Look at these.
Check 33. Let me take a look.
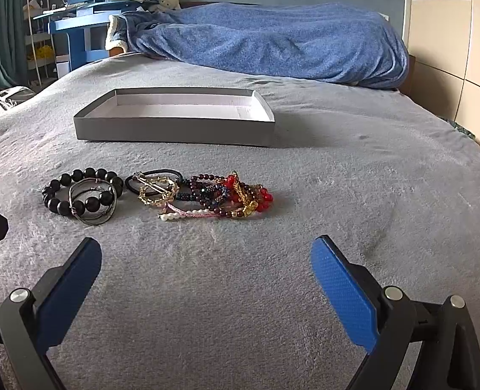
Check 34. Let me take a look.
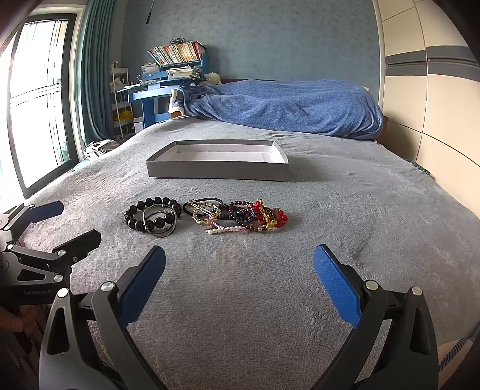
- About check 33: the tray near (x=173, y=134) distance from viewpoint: 34 centimeters
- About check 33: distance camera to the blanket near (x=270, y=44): 96 centimeters
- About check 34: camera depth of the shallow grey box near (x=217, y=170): 35 centimeters
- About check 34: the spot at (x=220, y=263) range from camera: 18 centimeters
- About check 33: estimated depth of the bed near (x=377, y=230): 23 centimeters
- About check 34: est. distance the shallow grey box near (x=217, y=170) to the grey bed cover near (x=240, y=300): 25 centimeters
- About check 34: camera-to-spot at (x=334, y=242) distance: 20 centimeters
